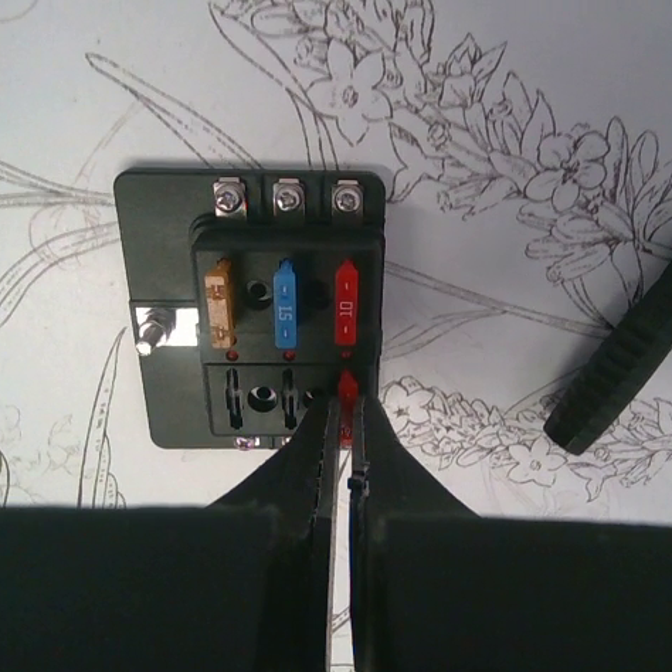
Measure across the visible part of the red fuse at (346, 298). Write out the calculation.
Real span ≈ 2.2 cm
Edges: (346, 261), (346, 345)
Span in pixels = 345 − 261 = 84 px
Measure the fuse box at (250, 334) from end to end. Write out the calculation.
Real span ≈ 8.1 cm
Edges: (250, 169), (250, 447)
Span in pixels = 447 − 169 = 278 px
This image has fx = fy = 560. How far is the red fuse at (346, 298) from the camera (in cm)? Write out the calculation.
Depth = focal length × real span / span in pixels = 560 × 2.2 / 84 = 14.7 cm
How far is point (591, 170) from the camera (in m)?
0.150
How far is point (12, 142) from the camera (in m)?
0.142
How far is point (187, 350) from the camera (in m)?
0.161
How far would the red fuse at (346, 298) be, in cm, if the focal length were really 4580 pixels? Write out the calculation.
Depth = focal length × real span / span in pixels = 4580 × 2.2 / 84 = 120.0 cm
